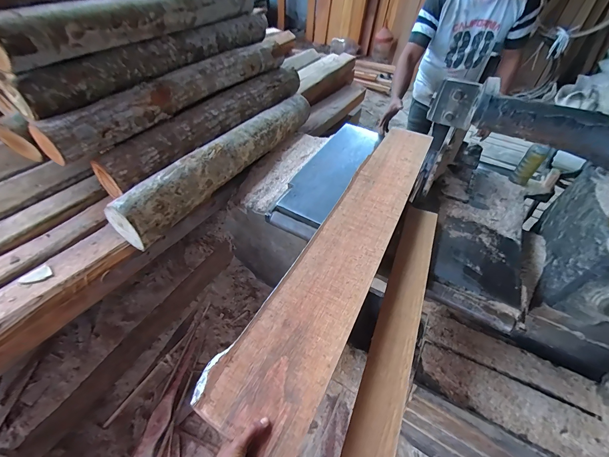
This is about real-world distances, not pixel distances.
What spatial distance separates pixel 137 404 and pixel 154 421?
126 mm

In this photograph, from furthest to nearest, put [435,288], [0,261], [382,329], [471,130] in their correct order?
1. [471,130]
2. [0,261]
3. [435,288]
4. [382,329]

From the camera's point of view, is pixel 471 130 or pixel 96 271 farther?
pixel 471 130

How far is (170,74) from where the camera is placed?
1.05 metres

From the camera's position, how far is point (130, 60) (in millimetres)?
918

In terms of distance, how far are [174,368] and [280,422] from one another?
3.255ft

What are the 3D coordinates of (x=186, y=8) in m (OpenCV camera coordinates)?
(-0.440, -0.820, 1.019)

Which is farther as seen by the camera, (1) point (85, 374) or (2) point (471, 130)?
(2) point (471, 130)

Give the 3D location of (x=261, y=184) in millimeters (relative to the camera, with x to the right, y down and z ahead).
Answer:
(-184, -185, 1157)

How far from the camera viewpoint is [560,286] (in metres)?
0.74

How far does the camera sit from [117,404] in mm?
1110

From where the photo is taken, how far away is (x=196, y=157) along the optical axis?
3.211 feet

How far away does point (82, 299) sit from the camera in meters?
0.84

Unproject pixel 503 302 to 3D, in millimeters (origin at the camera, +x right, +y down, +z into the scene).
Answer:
(522, 194, 717)

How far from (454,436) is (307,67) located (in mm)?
2139

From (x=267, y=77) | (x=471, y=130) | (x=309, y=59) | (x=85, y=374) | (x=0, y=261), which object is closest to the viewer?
(x=0, y=261)

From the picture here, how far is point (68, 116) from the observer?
2.666 ft

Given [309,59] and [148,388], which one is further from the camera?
[309,59]

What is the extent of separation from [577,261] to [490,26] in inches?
41.53

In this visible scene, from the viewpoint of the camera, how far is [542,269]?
0.84 m

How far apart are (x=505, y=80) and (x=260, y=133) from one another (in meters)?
1.25

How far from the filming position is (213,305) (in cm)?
139.0

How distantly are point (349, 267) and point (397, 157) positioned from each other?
517mm
